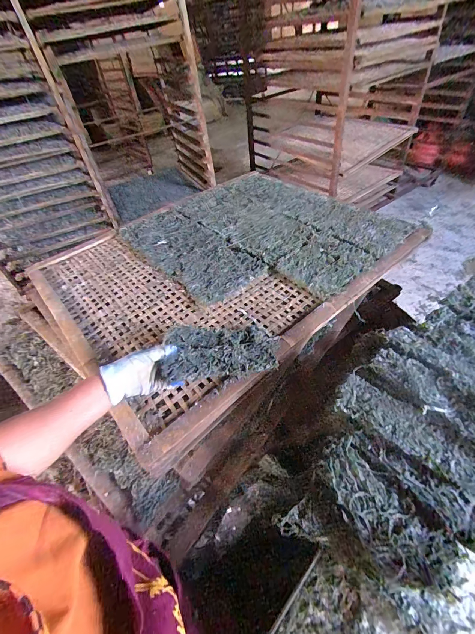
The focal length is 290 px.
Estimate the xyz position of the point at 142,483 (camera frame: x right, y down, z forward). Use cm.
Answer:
(-18.5, 32.1, 56.6)

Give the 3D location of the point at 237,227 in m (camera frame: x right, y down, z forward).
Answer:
(0.001, -0.293, 0.953)

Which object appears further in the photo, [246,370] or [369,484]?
[246,370]

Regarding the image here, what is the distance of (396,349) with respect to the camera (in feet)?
1.639

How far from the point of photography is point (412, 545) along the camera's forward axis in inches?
14.88

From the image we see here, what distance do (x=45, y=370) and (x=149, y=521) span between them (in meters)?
0.476

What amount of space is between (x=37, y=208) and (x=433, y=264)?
306.1cm

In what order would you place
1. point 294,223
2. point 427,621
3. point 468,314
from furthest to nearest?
point 294,223
point 468,314
point 427,621

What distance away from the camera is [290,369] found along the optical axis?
700 millimetres

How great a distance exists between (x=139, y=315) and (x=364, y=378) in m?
0.523

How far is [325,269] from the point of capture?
764 millimetres

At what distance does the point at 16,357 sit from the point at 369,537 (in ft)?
3.046

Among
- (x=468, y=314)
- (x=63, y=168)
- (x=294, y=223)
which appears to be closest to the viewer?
(x=468, y=314)

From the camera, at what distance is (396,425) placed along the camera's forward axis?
42.8 cm

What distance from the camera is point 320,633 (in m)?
0.385

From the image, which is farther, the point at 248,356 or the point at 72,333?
the point at 72,333

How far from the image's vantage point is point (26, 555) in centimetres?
21.6

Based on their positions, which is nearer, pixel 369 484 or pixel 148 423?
pixel 369 484

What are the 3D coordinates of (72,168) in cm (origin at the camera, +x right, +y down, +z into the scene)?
(-114.9, -103.4, 203.2)

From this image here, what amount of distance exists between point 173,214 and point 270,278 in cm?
50.7

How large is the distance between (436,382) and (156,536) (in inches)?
21.14

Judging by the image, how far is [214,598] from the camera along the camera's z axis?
46.0 cm

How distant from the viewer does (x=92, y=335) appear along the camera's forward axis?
69.5 cm
